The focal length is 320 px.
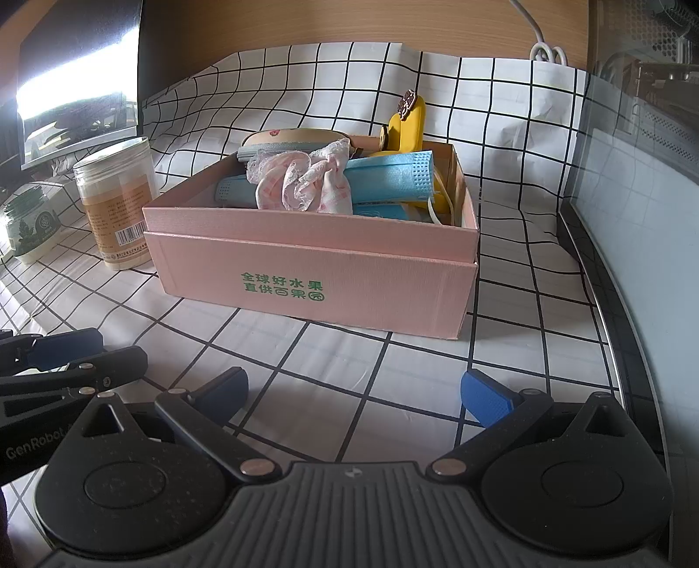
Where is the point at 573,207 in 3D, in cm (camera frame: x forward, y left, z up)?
(24.6, -20.5, 8.2)

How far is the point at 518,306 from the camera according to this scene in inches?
7.78

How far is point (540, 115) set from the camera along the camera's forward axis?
252 mm

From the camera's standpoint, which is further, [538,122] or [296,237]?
[538,122]

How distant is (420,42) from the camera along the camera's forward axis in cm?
29.3

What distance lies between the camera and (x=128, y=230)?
0.214m

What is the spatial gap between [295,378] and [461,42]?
38.5 cm

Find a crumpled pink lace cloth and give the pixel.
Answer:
[302,181]

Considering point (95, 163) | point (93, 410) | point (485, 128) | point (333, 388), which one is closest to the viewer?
point (93, 410)

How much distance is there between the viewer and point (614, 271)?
0.156 meters

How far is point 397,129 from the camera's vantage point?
250 mm

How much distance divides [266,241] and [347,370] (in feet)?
0.250

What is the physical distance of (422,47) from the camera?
0.975 ft

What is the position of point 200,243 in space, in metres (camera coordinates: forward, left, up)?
(0.167, 0.087, 0.029)

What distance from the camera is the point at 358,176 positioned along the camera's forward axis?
19.0 centimetres

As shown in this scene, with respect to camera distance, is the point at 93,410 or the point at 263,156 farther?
the point at 263,156

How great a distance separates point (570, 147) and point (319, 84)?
1.006ft

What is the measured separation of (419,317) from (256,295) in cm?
9.3
